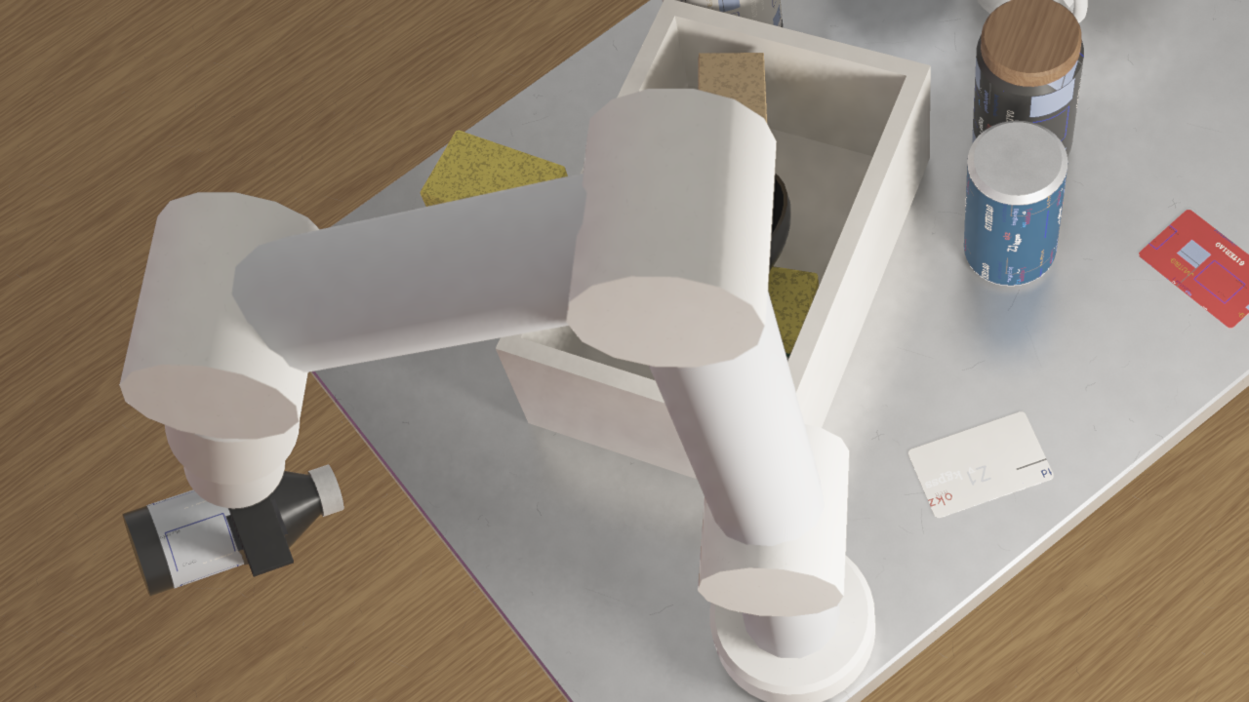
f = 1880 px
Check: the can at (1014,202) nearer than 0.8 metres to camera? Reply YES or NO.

NO

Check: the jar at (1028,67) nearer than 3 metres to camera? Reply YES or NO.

YES

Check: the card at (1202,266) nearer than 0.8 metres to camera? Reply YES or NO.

NO

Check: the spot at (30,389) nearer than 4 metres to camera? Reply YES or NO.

YES

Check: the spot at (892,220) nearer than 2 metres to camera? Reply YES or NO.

YES

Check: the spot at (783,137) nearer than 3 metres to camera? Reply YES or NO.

YES

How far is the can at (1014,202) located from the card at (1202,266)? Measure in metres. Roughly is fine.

0.2 metres

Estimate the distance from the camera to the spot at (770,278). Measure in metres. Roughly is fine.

1.3 metres

